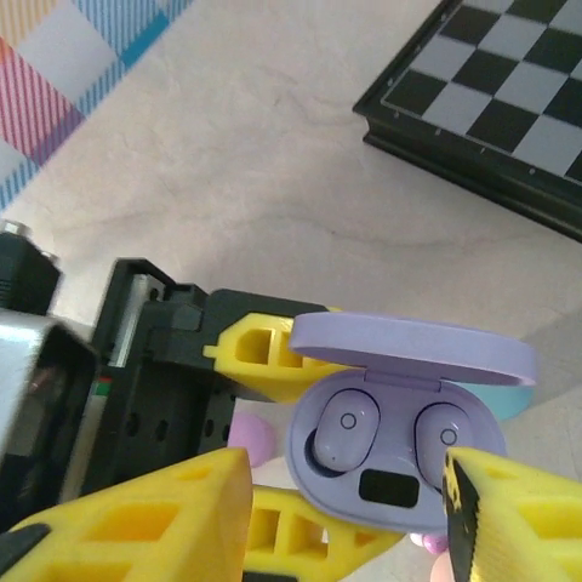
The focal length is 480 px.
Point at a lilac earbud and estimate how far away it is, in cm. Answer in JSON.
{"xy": [346, 435], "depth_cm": 12.3}
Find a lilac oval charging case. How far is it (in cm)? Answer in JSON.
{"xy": [372, 429], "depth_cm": 12.4}
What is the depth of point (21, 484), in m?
0.086
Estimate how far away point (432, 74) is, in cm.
39.1
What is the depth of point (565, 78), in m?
0.355
